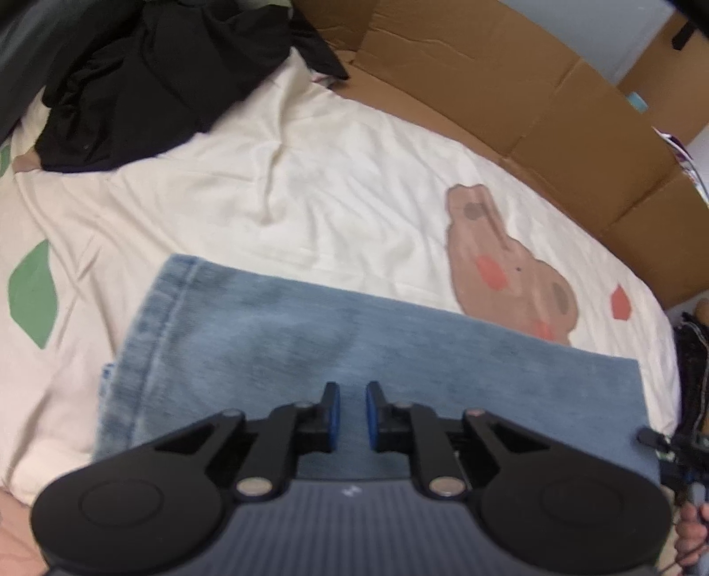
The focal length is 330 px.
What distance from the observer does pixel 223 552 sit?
1.57 inches

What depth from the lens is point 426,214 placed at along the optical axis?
0.937 ft

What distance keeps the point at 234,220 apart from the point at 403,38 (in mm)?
399

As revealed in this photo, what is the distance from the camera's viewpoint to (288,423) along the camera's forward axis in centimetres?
8.7

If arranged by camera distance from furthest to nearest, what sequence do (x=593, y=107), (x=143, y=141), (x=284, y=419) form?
(x=593, y=107)
(x=143, y=141)
(x=284, y=419)

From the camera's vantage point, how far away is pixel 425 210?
0.288m

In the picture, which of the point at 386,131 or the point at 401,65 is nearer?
the point at 386,131

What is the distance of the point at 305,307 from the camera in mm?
170

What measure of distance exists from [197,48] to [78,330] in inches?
10.01

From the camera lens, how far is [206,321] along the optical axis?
0.154 metres

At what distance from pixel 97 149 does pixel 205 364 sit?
227 mm

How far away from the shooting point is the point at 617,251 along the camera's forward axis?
0.384 meters

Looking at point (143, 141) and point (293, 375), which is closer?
point (293, 375)

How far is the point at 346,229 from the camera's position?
9.82 inches

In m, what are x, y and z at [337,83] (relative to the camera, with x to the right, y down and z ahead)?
(-0.022, -0.321, 0.389)

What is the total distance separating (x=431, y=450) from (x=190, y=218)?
22.1 cm

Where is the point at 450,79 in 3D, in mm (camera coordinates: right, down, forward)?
(144, -333, 377)

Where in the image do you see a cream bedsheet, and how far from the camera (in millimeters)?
(310, 186), 257 millimeters
